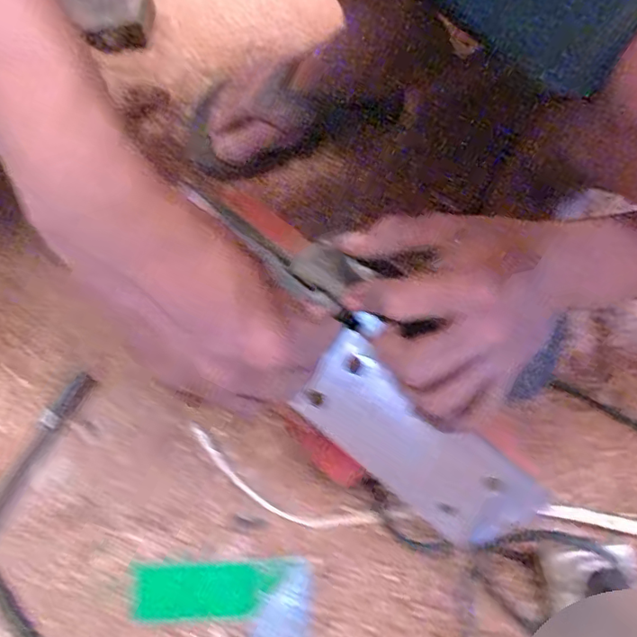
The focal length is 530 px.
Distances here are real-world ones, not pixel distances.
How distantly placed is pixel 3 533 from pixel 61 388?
0.115 m

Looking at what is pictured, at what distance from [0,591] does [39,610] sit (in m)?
0.031

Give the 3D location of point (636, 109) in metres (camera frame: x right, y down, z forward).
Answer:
(0.195, -0.129, 0.330)

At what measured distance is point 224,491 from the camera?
42.1 cm

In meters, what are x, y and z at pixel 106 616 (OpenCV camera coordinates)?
(-0.157, 0.221, 0.393)

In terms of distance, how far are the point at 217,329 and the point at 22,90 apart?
12.2cm

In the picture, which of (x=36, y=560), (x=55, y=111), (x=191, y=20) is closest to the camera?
(x=55, y=111)

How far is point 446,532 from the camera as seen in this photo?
1.305 feet

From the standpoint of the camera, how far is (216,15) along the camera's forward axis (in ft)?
1.950

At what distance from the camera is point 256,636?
0.393m

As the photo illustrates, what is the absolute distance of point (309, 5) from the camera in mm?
608

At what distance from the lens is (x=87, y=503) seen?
40.7cm

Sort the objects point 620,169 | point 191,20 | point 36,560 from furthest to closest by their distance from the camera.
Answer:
point 191,20 → point 36,560 → point 620,169

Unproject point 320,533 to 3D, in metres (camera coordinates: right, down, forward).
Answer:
(0.002, 0.167, 0.414)

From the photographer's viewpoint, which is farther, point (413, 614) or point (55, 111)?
point (413, 614)

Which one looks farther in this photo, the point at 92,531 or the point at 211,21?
the point at 211,21

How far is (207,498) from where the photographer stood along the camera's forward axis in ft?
1.376

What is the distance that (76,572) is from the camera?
0.396m

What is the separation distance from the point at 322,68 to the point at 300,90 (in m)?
0.027

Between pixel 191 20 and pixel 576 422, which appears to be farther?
pixel 191 20

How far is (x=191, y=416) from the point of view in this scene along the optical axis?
1.403 ft

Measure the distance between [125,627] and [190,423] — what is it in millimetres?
154

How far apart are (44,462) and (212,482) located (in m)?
0.132
